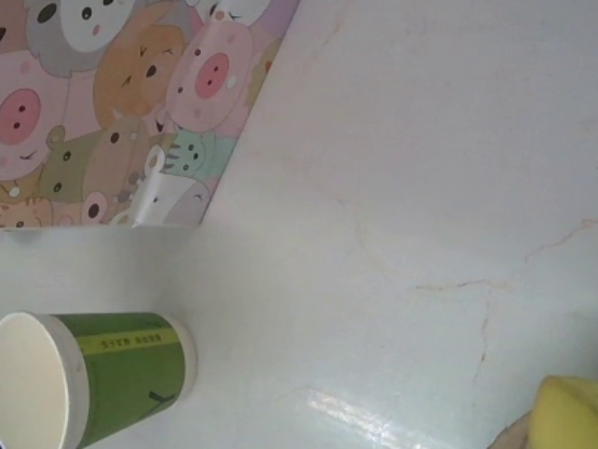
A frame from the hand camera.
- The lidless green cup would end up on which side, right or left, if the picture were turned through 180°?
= right
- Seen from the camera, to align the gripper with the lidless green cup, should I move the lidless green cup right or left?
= right
